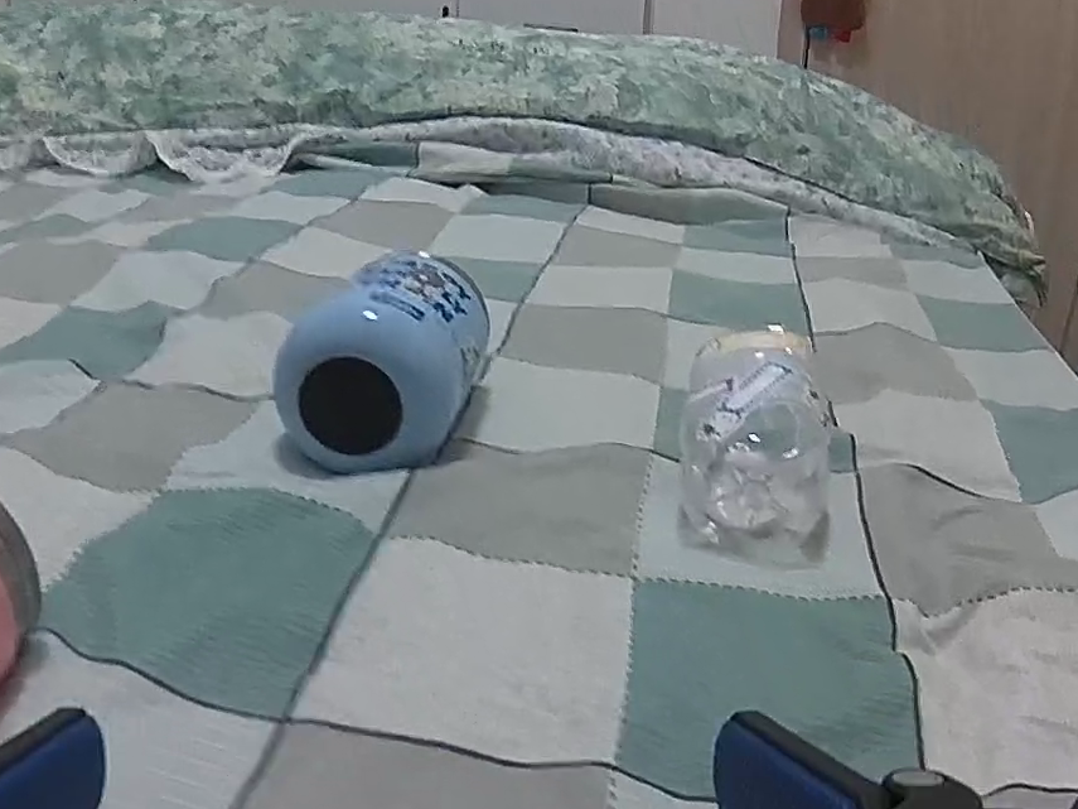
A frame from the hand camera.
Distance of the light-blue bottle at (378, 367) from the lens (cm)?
38.2

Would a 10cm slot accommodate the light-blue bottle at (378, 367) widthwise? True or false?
True

